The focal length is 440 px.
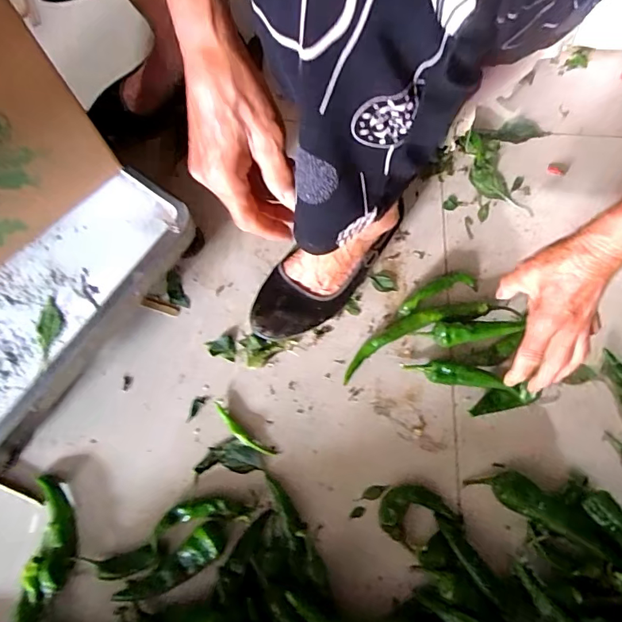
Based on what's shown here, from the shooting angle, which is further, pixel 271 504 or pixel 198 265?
pixel 198 265

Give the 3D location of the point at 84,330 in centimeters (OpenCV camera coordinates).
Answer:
(-22.2, 1.9, 43.6)

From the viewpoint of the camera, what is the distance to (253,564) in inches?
17.97

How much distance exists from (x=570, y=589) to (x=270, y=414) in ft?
1.189

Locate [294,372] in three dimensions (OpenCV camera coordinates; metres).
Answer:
(-0.020, 0.073, 0.527)

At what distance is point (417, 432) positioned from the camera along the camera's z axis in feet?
1.672

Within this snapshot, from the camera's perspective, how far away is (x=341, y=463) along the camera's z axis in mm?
505

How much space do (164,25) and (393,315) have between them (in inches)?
17.00

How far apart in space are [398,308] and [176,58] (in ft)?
1.342

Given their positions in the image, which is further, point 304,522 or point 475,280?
point 475,280

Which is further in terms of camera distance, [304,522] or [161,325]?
[161,325]

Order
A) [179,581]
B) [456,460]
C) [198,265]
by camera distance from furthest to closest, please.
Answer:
[198,265], [456,460], [179,581]

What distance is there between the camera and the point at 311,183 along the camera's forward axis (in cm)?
24.4

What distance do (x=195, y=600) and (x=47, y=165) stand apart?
0.439 meters

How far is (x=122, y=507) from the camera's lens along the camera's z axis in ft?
1.593

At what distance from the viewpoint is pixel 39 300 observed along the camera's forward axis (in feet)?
1.437

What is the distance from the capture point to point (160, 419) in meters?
0.508

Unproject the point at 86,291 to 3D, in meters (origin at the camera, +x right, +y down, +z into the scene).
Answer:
(-0.223, -0.020, 0.441)

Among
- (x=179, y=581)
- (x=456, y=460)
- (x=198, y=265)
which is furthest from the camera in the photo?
(x=198, y=265)

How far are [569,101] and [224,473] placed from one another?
0.686 m

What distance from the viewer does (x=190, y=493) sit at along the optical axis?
48.2cm

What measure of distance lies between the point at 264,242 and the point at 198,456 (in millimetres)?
266

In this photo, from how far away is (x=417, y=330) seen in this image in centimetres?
53.0
